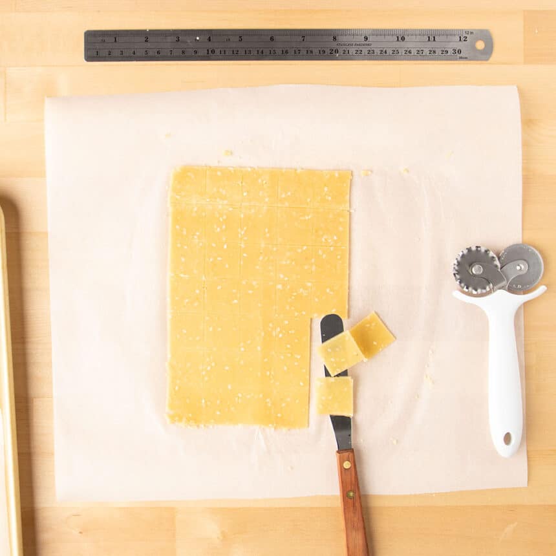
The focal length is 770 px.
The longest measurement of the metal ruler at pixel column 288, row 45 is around 13.0 in.
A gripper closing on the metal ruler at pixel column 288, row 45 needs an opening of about 0.9 in.
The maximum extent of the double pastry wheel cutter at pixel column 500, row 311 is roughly 6.3 in.
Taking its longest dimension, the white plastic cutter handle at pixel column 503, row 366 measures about 5.2 in.
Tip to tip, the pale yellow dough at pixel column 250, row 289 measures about 8.2 in.
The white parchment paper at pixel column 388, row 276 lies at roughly 24.5 in from the camera.
